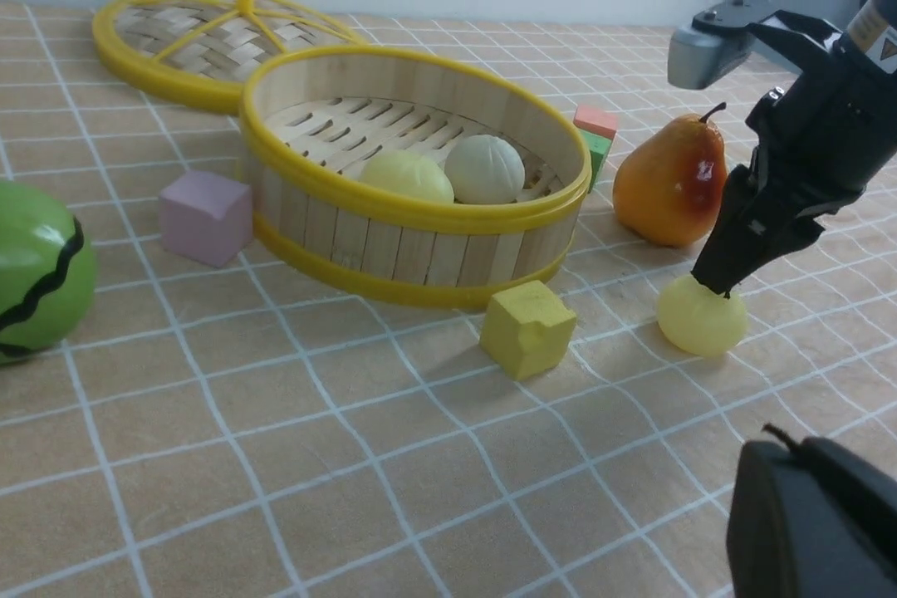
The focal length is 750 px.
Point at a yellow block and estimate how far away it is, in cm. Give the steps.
Location: (530, 322)
Opposite edges: (496, 360), (557, 296)
Size in the image = sqrt((557 - 496)^2 + (360 - 296)^2) = 88 px
True size: about 4.8 cm
Distance = focal length * true size / size in the image = 750 * 4.8 / 88 = 40.9 cm
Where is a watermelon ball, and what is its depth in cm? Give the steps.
Location: (28, 260)
Opposite edges: (28, 186), (28, 355)
Size in the image = 355 - 186 = 169 px
True size: about 6.9 cm
Distance = focal length * true size / size in the image = 750 * 6.9 / 169 = 30.6 cm
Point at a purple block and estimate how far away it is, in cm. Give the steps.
Location: (205, 202)
Opposite edges: (160, 203), (251, 232)
Size in the image = sqrt((251 - 160)^2 + (232 - 203)^2) = 96 px
True size: about 5.0 cm
Distance = focal length * true size / size in the image = 750 * 5.0 / 96 = 39.1 cm
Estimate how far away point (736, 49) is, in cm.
35.9
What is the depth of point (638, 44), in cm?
103.1
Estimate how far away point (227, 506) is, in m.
0.295
